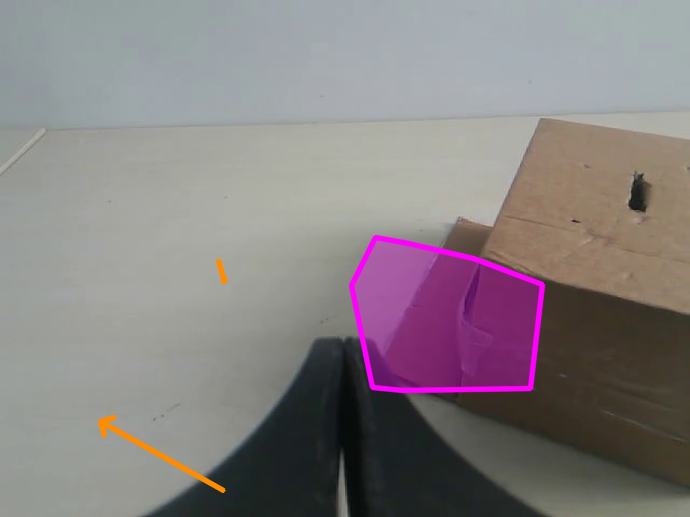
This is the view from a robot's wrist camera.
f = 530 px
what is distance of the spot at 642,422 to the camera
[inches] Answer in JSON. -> {"result_in": 10.9}
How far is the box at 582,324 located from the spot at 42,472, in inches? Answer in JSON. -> {"result_in": 11.7}
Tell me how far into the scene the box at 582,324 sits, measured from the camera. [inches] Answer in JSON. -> {"result_in": 10.2}
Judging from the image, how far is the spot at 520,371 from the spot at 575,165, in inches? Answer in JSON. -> {"result_in": 5.4}
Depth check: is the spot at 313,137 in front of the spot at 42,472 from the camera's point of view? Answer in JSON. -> {"result": false}
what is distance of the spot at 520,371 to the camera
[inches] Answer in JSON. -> {"result_in": 11.4}
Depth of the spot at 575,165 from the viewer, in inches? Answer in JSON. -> {"result_in": 13.4}
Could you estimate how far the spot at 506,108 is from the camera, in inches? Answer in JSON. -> {"result_in": 26.2}
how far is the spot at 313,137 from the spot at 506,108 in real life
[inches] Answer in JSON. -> {"result_in": 9.6}
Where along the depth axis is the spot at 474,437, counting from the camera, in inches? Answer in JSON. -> {"result_in": 12.0}
